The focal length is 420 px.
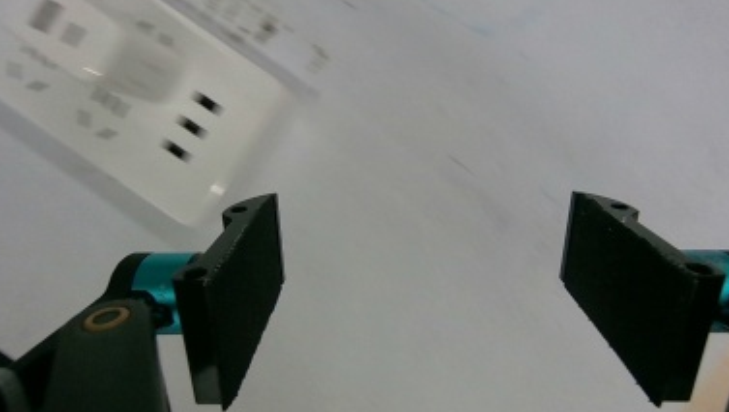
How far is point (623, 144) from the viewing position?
0.737ft

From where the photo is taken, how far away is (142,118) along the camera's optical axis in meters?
0.210

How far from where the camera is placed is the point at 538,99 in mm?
226

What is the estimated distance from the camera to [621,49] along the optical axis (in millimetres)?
222

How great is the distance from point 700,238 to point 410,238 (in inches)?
6.30

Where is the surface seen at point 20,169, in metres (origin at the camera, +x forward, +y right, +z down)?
(0.244, -0.196, -0.021)

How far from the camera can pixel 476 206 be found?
23.1cm

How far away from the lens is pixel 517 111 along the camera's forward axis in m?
0.227

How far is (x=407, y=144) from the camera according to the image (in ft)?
0.761

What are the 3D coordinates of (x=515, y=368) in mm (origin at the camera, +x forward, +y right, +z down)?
(235, 85, 91)

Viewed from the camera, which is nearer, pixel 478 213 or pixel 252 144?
pixel 252 144

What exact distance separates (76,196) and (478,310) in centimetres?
23.7

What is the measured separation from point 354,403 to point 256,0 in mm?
233

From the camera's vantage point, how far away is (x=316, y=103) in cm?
23.4

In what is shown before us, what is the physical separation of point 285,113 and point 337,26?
57mm

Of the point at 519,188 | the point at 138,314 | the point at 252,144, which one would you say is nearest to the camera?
the point at 138,314

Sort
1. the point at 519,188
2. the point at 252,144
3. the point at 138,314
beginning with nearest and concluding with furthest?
the point at 138,314 < the point at 252,144 < the point at 519,188

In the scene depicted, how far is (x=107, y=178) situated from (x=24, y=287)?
8.0 cm

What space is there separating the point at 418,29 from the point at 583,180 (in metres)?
0.123

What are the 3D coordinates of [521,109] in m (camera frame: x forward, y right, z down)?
(0.227, 0.086, -0.053)

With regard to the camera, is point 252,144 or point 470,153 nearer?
point 252,144

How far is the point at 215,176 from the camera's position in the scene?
21.0 cm
